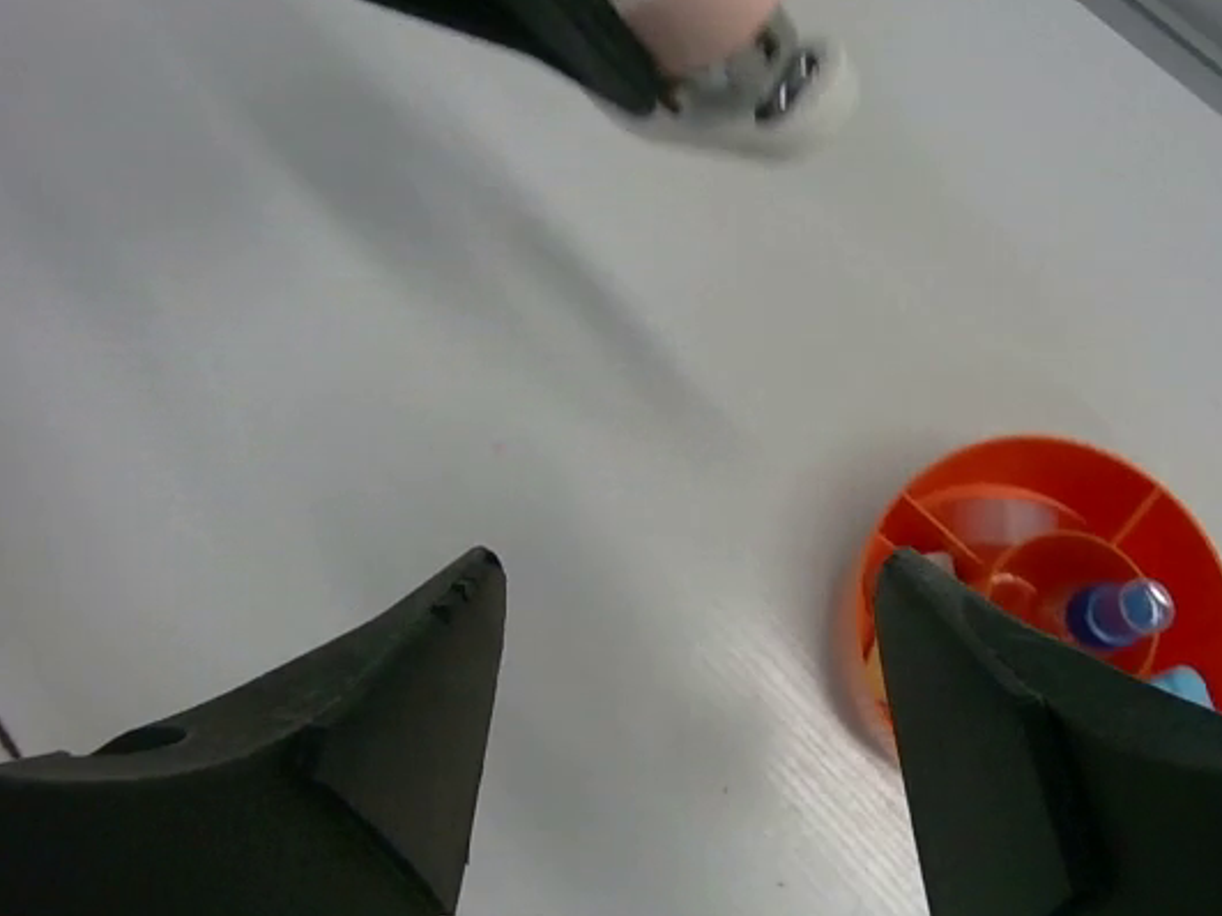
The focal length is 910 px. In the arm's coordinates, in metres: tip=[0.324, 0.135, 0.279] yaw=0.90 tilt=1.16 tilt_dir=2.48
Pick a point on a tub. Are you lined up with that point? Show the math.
Tub: at (1036, 542)
Spot straight below the gripper: (704, 674)
Gap right in the picture ≈ 0.123 m
Gap up in the picture ≈ 0.039 m
Picture right, in the arm's axes = (cos(yaw), sin(yaw)) = (cos(0.90), sin(0.90)) = (0.622, 0.783)
Picture up, in the arm's axes = (-sin(yaw), cos(yaw)) = (-0.783, 0.622)
Move = gap right * picture right + gap up * picture up = 0.123 * (0.622, 0.783) + 0.039 * (-0.783, 0.622) = (0.046, 0.121) m
New position = tip + move = (0.324, 0.135) + (0.046, 0.121) = (0.370, 0.256) m
Length of the move = sqrt(0.046^2 + 0.121^2) = 0.129 m
Lined up (within 0.02 m)? 0.129 >= 0.02, so no
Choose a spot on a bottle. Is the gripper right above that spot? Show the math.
Bottle: at (1121, 613)
Spot straight below the gripper: (704, 674)
Gap right in the picture ≈ 0.136 m
Gap up in the picture ≈ 0.009 m
Picture right, in the arm's axes = (cos(yaw), sin(yaw)) = (cos(0.90), sin(0.90)) = (0.622, 0.783)
Picture up, in the arm's axes = (-sin(yaw), cos(yaw)) = (-0.783, 0.622)
Move = gap right * picture right + gap up * picture up = 0.136 * (0.622, 0.783) + 0.009 * (-0.783, 0.622) = (0.078, 0.112) m
New position = tip + move = (0.324, 0.135) + (0.078, 0.112) = (0.402, 0.247) m
Length of the move = sqrt(0.078^2 + 0.112^2) = 0.136 m
Lined up (within 0.02 m)? 0.136 >= 0.02, so no
